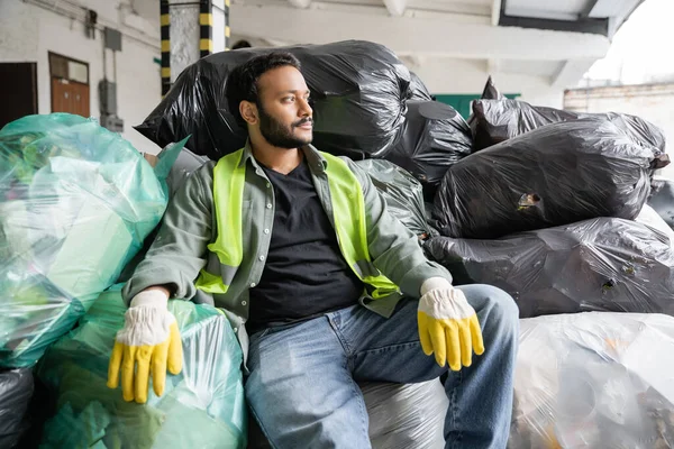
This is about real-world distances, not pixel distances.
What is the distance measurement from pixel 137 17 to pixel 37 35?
2.12m

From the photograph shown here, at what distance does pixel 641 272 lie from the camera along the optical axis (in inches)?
67.7

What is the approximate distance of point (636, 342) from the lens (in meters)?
1.48

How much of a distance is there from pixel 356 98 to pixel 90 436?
56.5 inches

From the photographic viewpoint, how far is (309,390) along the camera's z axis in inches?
47.7

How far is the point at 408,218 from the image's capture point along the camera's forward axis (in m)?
2.06

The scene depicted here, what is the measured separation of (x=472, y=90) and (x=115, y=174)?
372 inches

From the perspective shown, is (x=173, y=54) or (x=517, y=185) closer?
(x=517, y=185)

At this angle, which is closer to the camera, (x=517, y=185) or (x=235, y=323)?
(x=235, y=323)

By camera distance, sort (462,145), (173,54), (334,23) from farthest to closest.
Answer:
(334,23) → (173,54) → (462,145)

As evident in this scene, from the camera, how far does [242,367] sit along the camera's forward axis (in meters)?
1.33

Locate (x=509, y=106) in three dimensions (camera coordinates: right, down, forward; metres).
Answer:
(0.85, -0.59, 2.57)

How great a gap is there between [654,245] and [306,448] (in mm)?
1369

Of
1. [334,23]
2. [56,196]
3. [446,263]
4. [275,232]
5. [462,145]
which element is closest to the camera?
[56,196]

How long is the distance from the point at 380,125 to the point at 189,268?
3.39ft

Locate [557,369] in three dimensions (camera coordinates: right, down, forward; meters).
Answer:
(0.61, 0.40, 1.44)

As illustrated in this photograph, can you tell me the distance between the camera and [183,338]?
1173 mm

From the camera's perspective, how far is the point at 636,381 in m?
1.38

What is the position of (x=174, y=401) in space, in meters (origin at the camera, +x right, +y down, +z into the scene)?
(-0.34, 0.37, 1.08)

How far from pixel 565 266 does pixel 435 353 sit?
782 mm

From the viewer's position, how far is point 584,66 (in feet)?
26.3

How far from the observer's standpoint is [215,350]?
4.01 feet

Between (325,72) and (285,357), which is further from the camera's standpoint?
(325,72)
